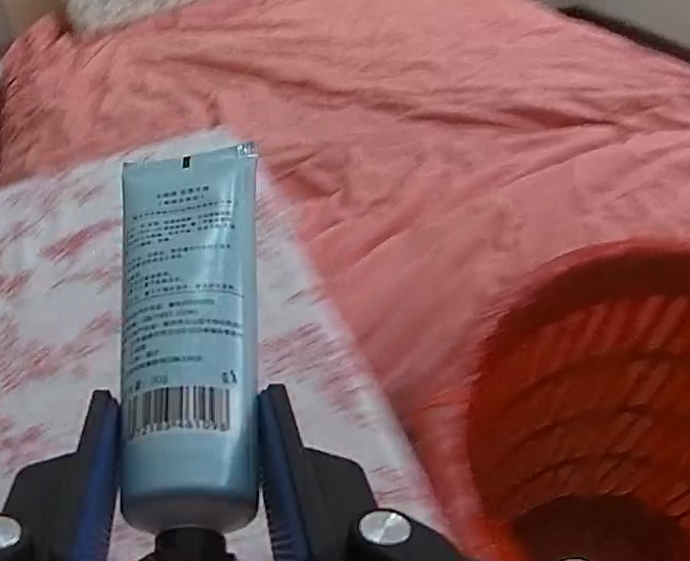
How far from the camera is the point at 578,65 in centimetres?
124.8

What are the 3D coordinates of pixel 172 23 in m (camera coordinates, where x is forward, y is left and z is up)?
(1.766, 0.489, 0.769)

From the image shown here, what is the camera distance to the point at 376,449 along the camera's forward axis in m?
0.261

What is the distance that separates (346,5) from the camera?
173.0cm

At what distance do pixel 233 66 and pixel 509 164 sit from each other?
775 mm

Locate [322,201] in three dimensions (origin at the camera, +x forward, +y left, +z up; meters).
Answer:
(0.902, 0.031, 0.110)

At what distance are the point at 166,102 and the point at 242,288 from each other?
1.271 m

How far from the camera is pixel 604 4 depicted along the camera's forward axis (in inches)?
108.82

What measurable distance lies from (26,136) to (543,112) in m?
1.074

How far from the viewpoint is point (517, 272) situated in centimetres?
72.4

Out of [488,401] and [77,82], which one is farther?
[77,82]

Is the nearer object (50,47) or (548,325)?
(548,325)

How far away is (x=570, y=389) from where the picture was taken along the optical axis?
1.310ft

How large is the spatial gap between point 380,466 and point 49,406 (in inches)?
6.36

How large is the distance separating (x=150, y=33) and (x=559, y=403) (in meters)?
1.709

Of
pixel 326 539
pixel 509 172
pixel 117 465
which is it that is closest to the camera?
pixel 326 539

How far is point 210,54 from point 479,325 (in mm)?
1387

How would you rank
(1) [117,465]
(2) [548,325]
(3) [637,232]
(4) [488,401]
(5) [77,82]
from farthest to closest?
(5) [77,82] > (3) [637,232] > (2) [548,325] > (4) [488,401] > (1) [117,465]

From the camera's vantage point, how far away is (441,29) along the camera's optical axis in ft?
4.899

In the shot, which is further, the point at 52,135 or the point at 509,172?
the point at 52,135

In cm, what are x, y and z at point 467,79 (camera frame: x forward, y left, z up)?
(123.7, -25.7, 39.3)

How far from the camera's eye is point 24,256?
0.397 metres

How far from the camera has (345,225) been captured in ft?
2.749
